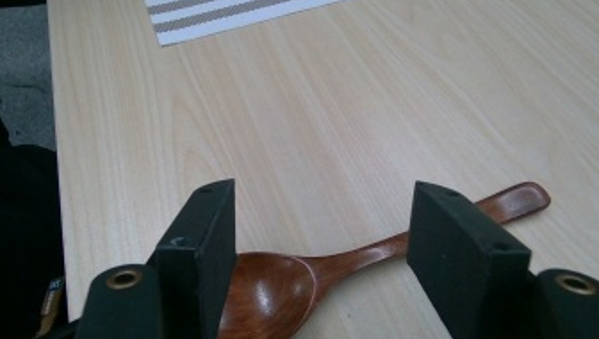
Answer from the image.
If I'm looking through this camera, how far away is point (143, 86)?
roughly 0.231 m

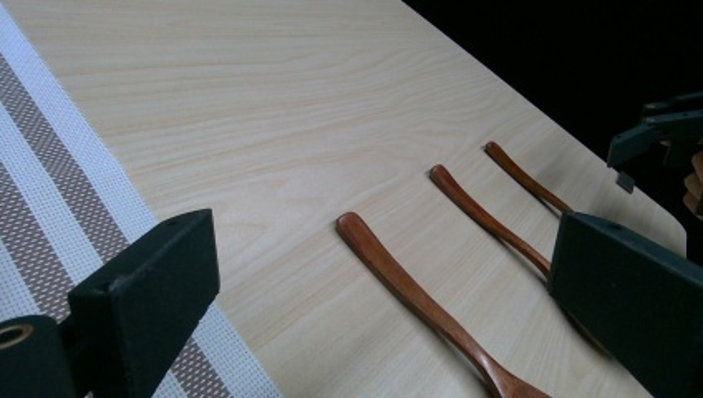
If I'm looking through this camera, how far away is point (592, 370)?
roughly 0.208 m

